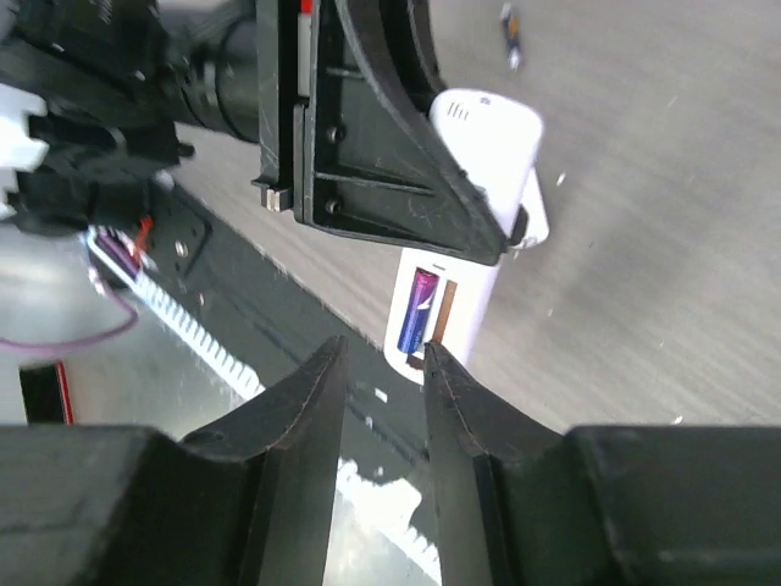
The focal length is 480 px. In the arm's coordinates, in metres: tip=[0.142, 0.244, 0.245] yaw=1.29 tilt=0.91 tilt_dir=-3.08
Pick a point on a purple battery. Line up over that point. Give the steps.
Purple battery: at (424, 283)
Going straight down, the gripper lands at: (453, 326)
Gap right in the picture ≈ -0.010 m
Gap up in the picture ≈ 0.020 m
Picture right, in the arm's axes = (cos(yaw), sin(yaw)) = (cos(1.29), sin(1.29)) = (0.277, 0.961)
Picture up, in the arm's axes = (-sin(yaw), cos(yaw)) = (-0.961, 0.277)
Move = gap right · picture right + gap up · picture up = -0.010 · (0.277, 0.961) + 0.020 · (-0.961, 0.277) = (-0.022, -0.004) m
Target = tip + move = (0.142, 0.244) + (-0.022, -0.004) = (0.120, 0.240) m
Length of the move = √((-0.022)² + (-0.004)²) = 0.022 m
Lined up already (within 0.02 m)? 0.022 ≥ 0.02, so no
